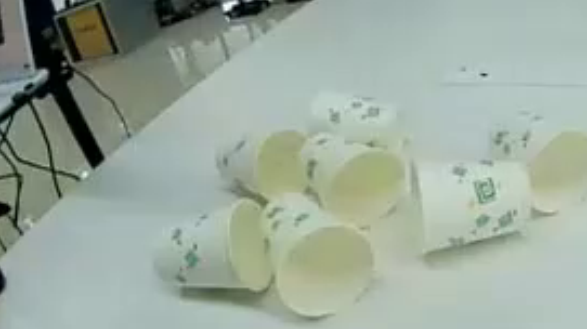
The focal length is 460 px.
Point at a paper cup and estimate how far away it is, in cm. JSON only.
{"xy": [321, 258], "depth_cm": 29.9}
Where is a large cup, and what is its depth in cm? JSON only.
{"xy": [562, 161], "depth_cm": 32.4}
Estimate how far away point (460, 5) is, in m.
0.870
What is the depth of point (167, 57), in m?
3.977
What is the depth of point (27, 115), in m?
3.794
